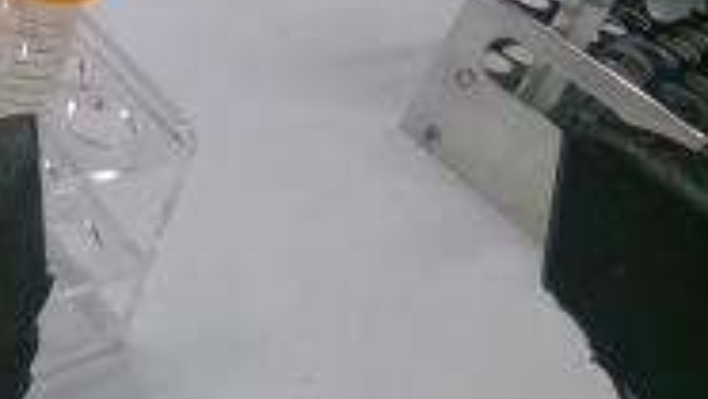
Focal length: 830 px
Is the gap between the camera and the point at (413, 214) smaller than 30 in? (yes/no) yes
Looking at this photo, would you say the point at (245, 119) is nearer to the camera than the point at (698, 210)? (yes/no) no
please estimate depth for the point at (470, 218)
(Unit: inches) The point at (470, 218) sits about 14 in away.
